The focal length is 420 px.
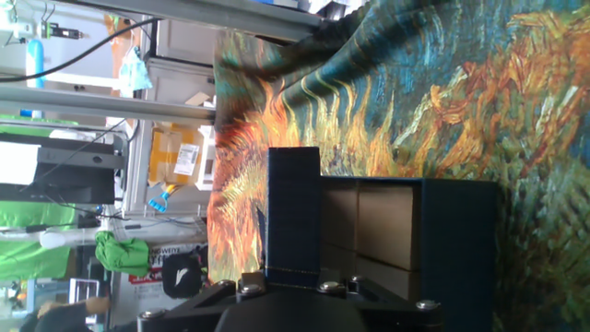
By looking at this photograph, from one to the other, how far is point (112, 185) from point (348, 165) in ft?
5.69

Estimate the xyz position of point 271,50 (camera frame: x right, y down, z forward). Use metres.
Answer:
(-0.032, -0.135, 0.503)

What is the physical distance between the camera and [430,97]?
0.36 meters

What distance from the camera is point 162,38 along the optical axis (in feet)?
5.52

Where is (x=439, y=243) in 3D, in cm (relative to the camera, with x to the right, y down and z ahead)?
(9.2, 5.3, 27.1)

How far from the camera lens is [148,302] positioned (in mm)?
2778

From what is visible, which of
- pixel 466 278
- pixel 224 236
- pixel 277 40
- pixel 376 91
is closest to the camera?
pixel 466 278

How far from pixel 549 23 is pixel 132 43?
187.9cm

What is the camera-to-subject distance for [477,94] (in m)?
0.32

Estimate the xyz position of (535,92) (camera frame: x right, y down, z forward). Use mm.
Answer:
(158, -46, 280)

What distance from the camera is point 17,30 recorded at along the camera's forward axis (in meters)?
2.41

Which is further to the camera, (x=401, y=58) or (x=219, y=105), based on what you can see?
(x=219, y=105)

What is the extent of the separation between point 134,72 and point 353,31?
5.035 feet

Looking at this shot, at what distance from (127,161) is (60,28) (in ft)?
3.49

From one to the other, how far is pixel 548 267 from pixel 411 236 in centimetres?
8.5

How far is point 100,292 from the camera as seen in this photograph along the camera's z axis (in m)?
3.01

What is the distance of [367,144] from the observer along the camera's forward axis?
430 mm

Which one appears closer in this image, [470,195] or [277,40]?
[470,195]

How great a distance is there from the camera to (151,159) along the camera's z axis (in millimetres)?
1647

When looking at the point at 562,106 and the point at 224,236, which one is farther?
the point at 224,236

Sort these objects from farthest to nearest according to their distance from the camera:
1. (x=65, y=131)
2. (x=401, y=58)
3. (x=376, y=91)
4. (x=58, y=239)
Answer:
(x=58, y=239), (x=65, y=131), (x=376, y=91), (x=401, y=58)

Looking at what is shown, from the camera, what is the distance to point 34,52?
213.0 cm

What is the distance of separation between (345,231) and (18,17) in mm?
2770
